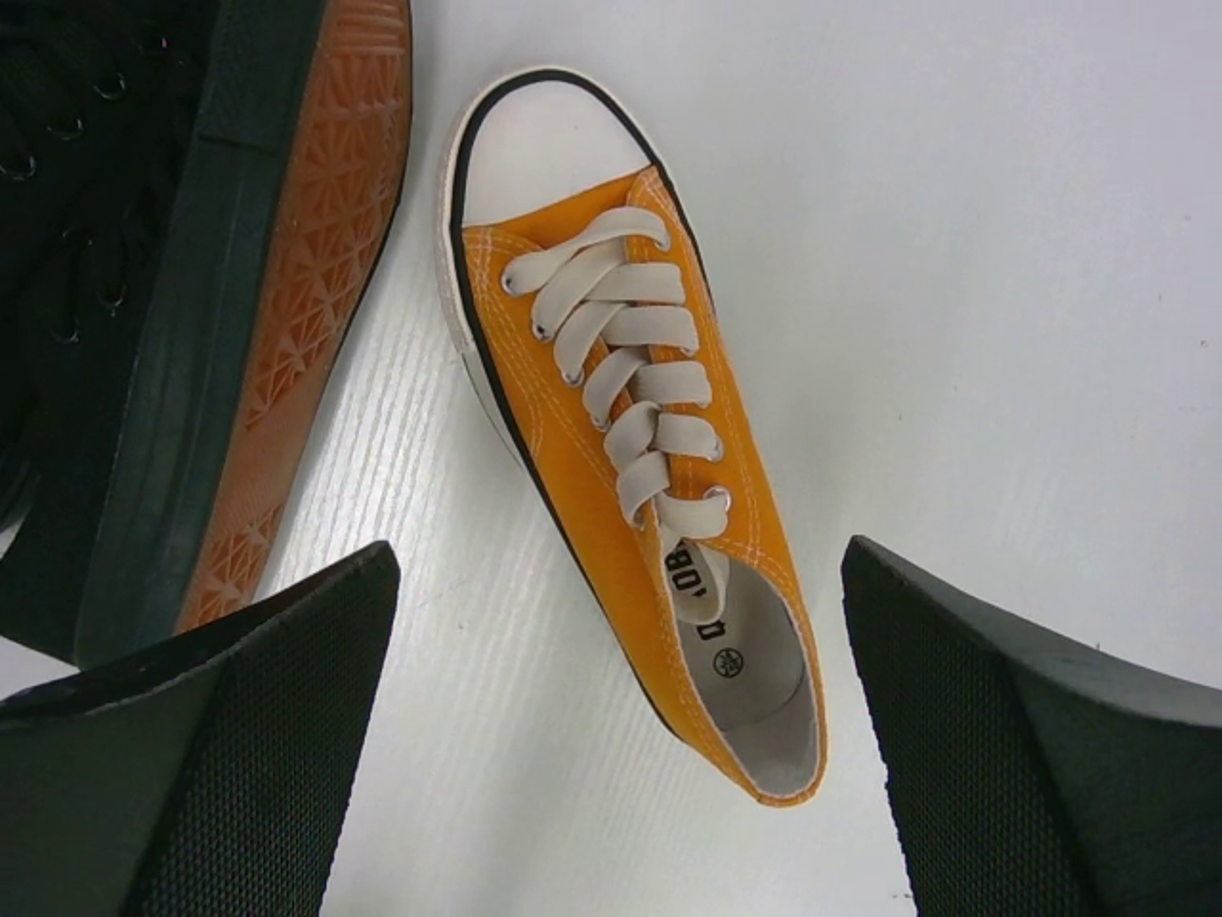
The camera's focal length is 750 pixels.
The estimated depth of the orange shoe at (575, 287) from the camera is 9.0 inches.
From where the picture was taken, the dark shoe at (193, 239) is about 7.0 inches away.
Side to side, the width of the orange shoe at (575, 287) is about 2.9 inches.
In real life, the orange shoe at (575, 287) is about 9.0 inches long.
